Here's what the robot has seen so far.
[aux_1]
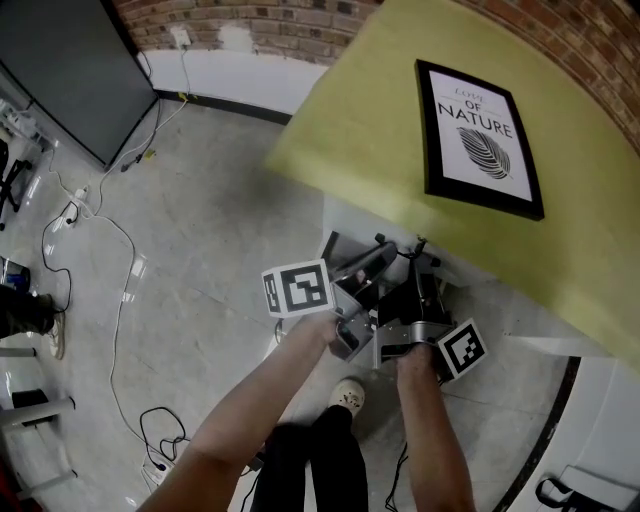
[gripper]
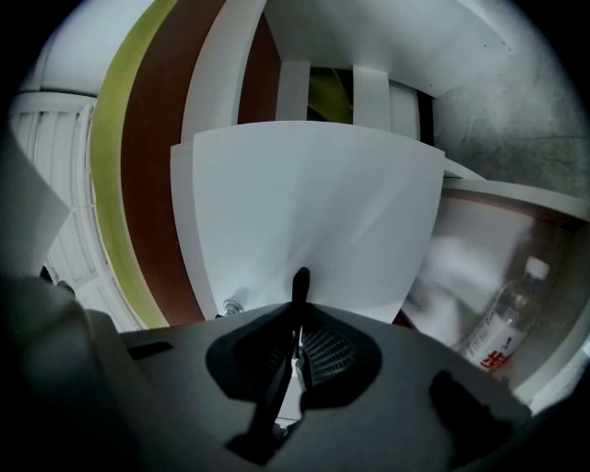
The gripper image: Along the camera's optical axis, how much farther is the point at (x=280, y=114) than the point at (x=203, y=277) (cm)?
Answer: 26.7
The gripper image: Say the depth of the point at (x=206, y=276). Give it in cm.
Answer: 15.6
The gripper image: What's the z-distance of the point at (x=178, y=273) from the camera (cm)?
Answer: 14.9
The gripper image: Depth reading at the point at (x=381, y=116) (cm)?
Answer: 37.9
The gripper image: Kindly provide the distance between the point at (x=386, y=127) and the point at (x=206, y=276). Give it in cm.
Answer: 68.5
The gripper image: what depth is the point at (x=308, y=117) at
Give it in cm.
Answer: 47.3
